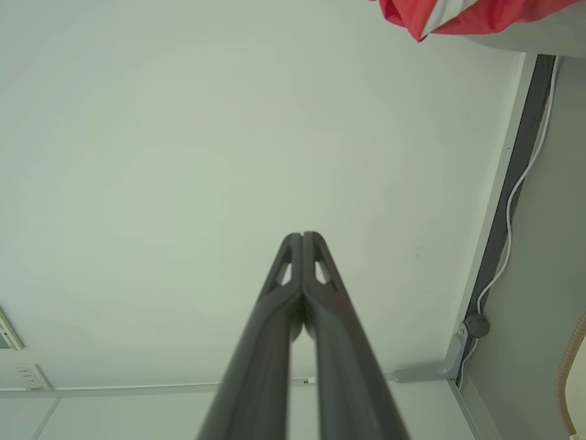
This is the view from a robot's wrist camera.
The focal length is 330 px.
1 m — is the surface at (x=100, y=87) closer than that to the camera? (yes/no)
yes

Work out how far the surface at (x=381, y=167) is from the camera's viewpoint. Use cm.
roughly 64.3 cm

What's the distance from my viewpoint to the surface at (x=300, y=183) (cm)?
roughly 65.1 cm

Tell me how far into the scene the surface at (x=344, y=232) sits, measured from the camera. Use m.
roughly 0.713 m

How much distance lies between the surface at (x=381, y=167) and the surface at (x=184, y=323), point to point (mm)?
roughly 586 mm

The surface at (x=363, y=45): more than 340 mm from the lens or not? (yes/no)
yes

